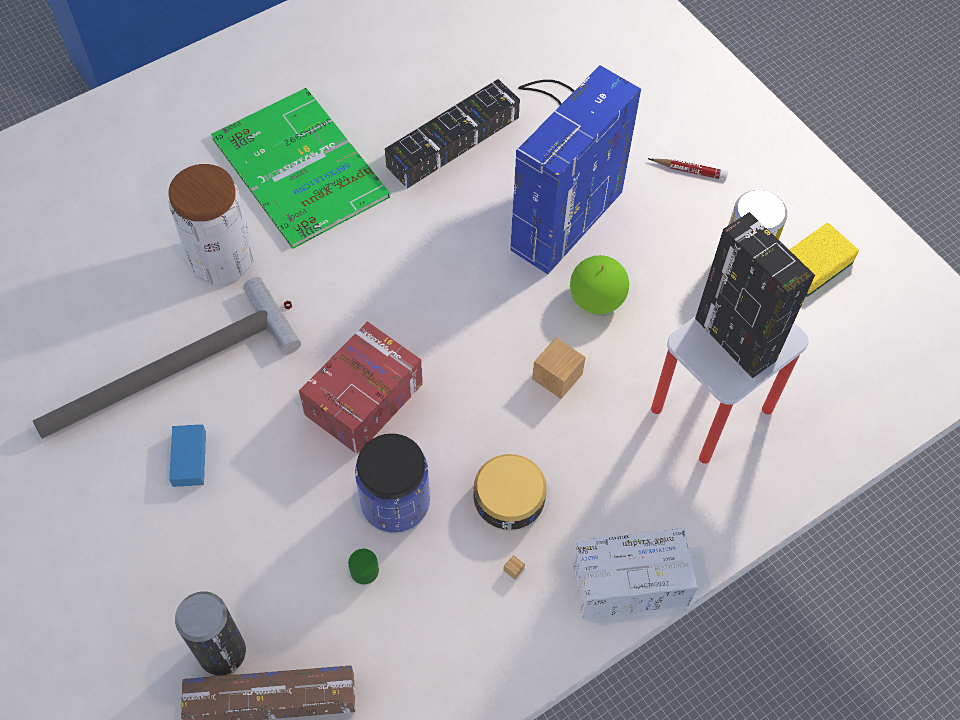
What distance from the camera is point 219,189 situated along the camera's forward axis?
4.910 feet

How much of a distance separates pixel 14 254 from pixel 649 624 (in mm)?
945

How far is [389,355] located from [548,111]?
48.9cm

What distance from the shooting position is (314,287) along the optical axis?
1610 mm

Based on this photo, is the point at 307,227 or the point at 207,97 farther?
the point at 207,97

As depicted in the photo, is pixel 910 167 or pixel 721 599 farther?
pixel 910 167

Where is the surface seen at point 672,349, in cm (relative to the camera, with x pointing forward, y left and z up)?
(137.7, -21.4, 1.2)

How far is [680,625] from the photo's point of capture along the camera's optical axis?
2.16 m

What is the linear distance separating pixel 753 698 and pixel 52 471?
1.24 meters

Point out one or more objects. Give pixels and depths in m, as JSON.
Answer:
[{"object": "box", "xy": [634, 573], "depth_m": 1.357}, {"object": "can", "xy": [509, 491], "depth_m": 1.434}]

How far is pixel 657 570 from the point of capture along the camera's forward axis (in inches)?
53.50

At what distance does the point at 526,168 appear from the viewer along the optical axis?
1.48 metres

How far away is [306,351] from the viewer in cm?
156.3

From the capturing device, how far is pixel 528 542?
1.44 meters

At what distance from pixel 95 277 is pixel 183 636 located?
569mm

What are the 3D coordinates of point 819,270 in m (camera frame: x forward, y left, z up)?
(1.596, -0.438, 0.116)

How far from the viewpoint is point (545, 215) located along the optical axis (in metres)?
1.52

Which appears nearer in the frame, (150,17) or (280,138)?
(280,138)
